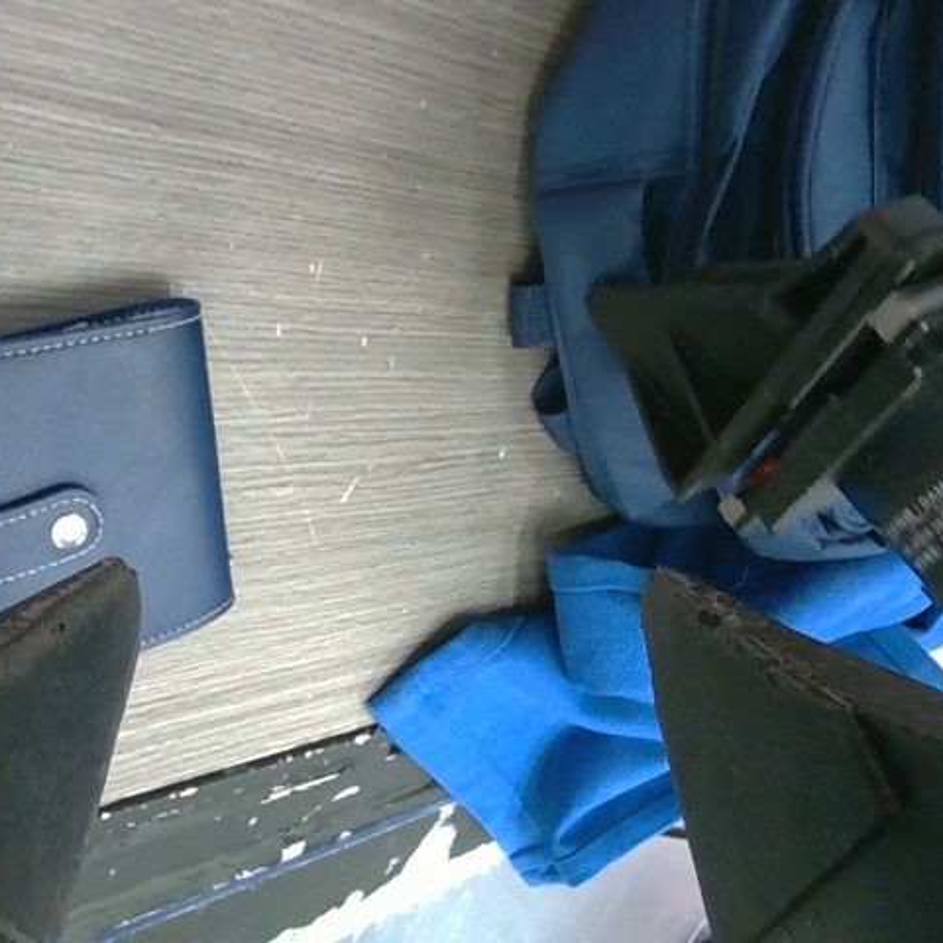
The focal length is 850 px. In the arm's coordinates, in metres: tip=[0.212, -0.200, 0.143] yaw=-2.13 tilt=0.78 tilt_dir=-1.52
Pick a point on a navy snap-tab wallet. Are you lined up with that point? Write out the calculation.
Navy snap-tab wallet: at (63, 407)
Where the gripper would land if lowered straight down: (126, 399)
Error right in the picture ≈ -0.016 m
Error up in the picture ≈ 0.002 m
Picture right, in the arm's axes = (cos(yaw), sin(yaw)) = (cos(-2.13), sin(-2.13)) = (-0.531, -0.848)
Picture up, in the arm's axes = (-sin(yaw), cos(yaw)) = (0.848, -0.531)
Move = error right × picture right + error up × picture up = -0.016 × (-0.531, -0.848) + 0.002 × (0.848, -0.531) = (0.010, 0.013) m
Goal = tip + move = (0.212, -0.200) + (0.010, 0.013) = (0.222, -0.187) m
Length of the move = √(0.010² + 0.013²) = 0.016 m
Lined up (within 0.02 m)? 0.016 < 0.02, so yes
